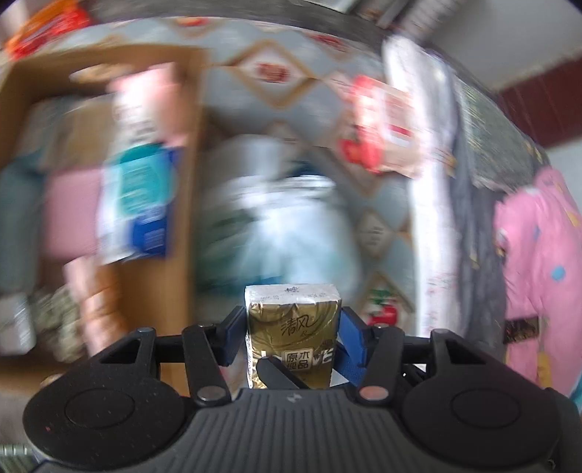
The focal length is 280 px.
- What depth does the camera see the spot at pixel [214, 92] at, in centimetres?
- Roughly 36.8 centimeters.
- What depth does the camera see the spot at pixel [149, 118] at, in centimetres?
- Roughly 25.8 centimeters.
- What depth does the camera see the spot at pixel [258, 199] at, in centimetres?
- Roughly 26.9 centimeters.
- What depth does the camera see the spot at pixel [179, 79] at, in centimetres?
- Roughly 26.1 centimeters.
- What depth does the camera see the spot at pixel [232, 404] at, in centimetres?
- Roughly 5.6 centimeters.
- What depth does the camera see the spot at pixel [470, 310] at, in centimetres?
- Roughly 47.7 centimeters.
- Taking depth into account, what's the distance between the spot at pixel [214, 92] and the spot at pixel [470, 310], in centimetres?
- It's about 62.8 centimeters.
